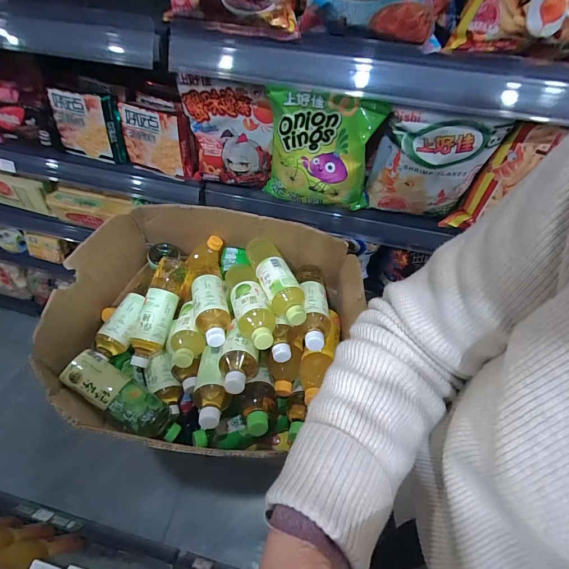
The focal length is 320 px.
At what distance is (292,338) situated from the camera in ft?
1.908

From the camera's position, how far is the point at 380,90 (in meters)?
0.399

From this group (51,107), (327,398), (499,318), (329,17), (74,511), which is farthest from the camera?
(74,511)

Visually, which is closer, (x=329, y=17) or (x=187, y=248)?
(x=329, y=17)

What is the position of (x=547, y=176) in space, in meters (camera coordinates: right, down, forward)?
(0.154, -0.063, 0.190)

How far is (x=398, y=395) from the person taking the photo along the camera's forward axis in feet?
0.797

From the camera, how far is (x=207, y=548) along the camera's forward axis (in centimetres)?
99.0

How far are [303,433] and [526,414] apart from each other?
0.429 feet

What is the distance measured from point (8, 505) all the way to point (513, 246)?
1.376 meters

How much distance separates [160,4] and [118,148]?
0.253 m

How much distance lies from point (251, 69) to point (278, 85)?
1.47 inches

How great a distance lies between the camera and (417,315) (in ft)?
0.872

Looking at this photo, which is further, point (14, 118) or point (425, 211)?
point (14, 118)

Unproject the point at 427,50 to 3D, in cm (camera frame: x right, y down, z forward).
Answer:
(16.7, -27.4, 37.9)

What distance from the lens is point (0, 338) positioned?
1.264 meters

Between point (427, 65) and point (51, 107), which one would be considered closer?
point (427, 65)

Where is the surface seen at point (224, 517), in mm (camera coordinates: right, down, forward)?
(-192, 743, 1036)

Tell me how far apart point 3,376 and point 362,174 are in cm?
146.2

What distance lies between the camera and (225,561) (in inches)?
38.44

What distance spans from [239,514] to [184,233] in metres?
0.917

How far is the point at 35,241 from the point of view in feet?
3.381

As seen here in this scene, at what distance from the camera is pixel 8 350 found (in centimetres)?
125.5

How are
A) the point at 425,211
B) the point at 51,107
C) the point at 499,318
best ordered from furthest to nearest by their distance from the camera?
1. the point at 51,107
2. the point at 425,211
3. the point at 499,318
